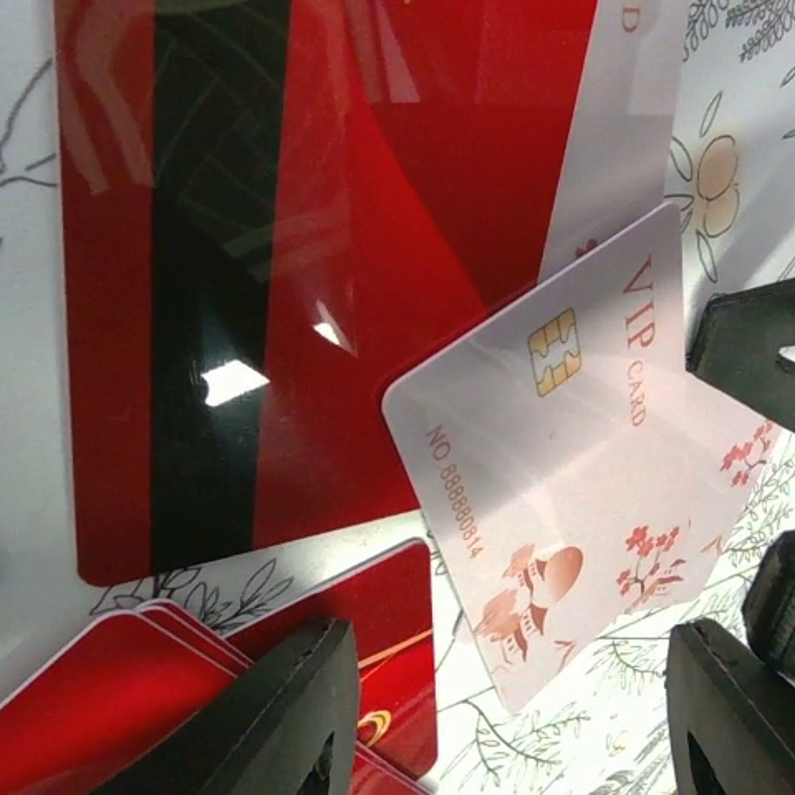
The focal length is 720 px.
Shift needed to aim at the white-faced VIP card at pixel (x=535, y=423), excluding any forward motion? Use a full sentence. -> To center the white-faced VIP card at pixel (x=535, y=423) on the tool axis, the gripper moves 0.1 in to the right and 0.9 in up.
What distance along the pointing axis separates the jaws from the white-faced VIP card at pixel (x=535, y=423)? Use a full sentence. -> Along the tool axis, the white-faced VIP card at pixel (x=535, y=423) sits beyond the tool tip by 0.9 in.
